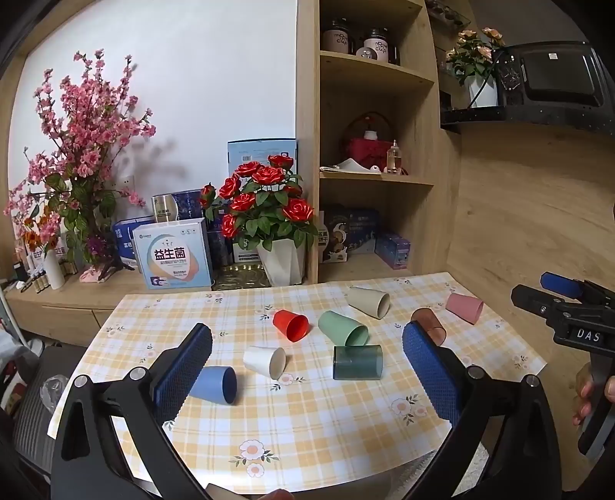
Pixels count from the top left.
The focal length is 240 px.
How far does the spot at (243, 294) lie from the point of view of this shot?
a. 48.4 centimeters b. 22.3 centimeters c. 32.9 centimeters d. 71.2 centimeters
d

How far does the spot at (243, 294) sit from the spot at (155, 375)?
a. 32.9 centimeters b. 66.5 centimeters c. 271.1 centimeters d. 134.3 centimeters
b

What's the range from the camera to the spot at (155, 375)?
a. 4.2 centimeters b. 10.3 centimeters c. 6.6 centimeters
c

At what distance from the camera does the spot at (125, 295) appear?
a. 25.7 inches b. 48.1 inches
a

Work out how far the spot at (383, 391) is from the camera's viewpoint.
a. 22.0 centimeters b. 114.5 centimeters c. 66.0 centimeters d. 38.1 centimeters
d

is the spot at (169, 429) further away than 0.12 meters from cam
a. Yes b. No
a

